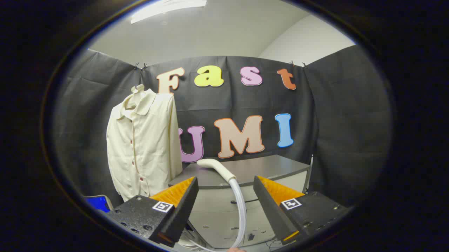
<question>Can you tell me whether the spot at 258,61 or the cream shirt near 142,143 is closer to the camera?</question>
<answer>The cream shirt near 142,143</answer>
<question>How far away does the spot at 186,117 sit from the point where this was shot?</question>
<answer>About 0.816 m</answer>
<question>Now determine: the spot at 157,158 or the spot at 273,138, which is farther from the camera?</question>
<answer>The spot at 273,138</answer>
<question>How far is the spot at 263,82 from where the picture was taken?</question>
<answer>About 0.895 m</answer>
